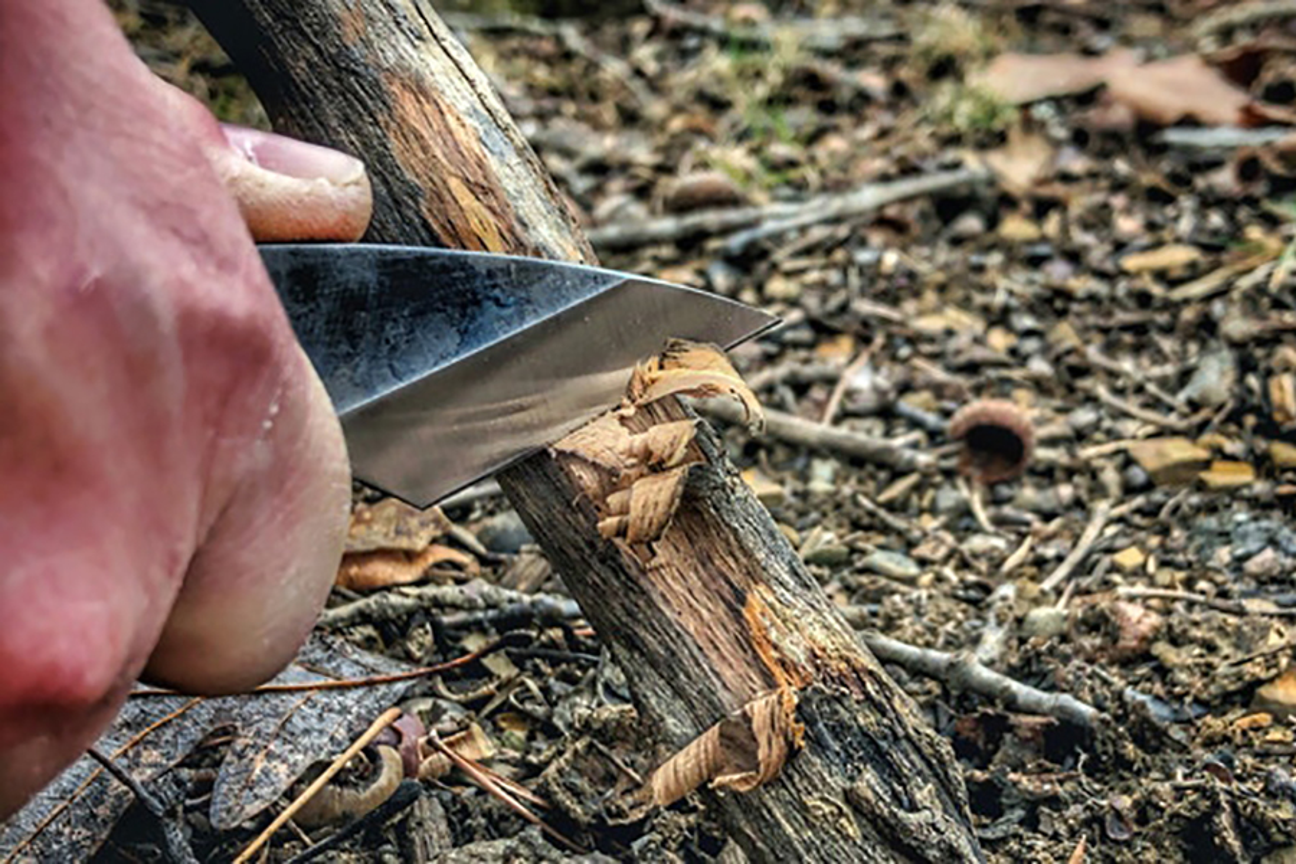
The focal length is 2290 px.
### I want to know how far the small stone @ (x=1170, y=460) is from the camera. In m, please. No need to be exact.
The small stone @ (x=1170, y=460) sits about 0.41m away.

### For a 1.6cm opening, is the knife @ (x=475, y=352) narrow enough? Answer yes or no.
No

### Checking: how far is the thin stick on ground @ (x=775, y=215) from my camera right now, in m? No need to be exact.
I'd say 0.51m.

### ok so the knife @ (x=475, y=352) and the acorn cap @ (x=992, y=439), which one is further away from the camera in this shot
The acorn cap sits farther back.

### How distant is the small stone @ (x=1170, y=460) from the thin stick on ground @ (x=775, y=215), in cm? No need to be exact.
Straight line: 13cm.

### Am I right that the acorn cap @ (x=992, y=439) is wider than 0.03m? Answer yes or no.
No

